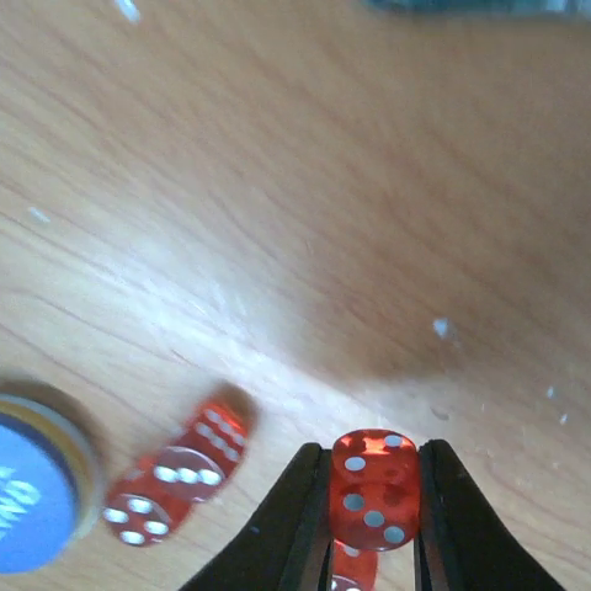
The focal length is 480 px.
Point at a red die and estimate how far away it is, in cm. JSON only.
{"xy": [374, 474], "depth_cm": 8.4}
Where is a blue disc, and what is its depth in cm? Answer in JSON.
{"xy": [25, 495], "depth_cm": 11.6}
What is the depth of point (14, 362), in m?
0.119
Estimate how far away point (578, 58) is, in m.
0.092
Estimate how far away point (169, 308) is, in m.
0.113
